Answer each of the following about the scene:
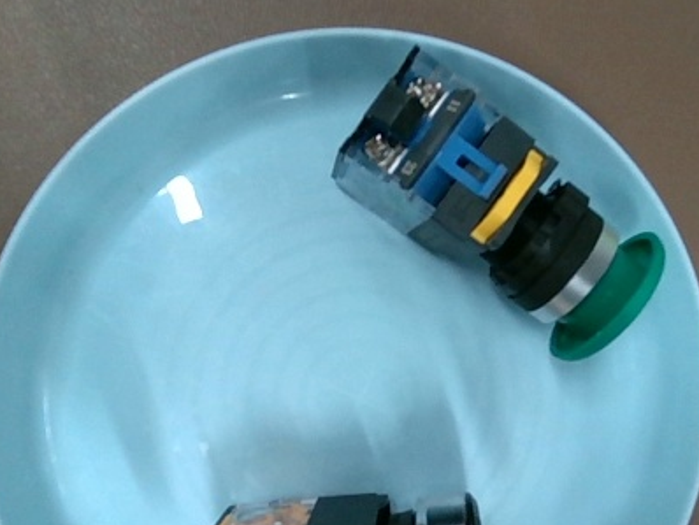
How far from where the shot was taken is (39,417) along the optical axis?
0.574 ft

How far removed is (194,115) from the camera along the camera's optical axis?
0.174 metres

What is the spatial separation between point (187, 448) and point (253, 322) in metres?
0.039

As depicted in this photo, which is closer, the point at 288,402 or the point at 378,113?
the point at 378,113

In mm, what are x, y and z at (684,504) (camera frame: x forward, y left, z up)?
(170, -89, -64)

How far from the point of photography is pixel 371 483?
0.185 metres

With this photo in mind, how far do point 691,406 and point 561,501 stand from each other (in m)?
0.045

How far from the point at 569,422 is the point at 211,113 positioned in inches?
5.01

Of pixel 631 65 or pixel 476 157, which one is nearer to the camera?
pixel 476 157

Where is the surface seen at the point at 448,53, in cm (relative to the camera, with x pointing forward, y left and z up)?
(16.8, -2.4, 5.0)

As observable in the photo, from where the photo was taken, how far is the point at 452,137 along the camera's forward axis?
153mm

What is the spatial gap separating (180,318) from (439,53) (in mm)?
94

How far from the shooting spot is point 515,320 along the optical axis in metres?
0.187

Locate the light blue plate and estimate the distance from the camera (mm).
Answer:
(165, 357), 182 mm

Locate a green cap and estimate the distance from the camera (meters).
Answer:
(615, 302), 0.161 meters

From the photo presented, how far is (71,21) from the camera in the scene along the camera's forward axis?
184mm

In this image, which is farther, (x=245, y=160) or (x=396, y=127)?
(x=245, y=160)

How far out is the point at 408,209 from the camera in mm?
164

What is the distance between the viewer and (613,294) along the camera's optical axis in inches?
6.38
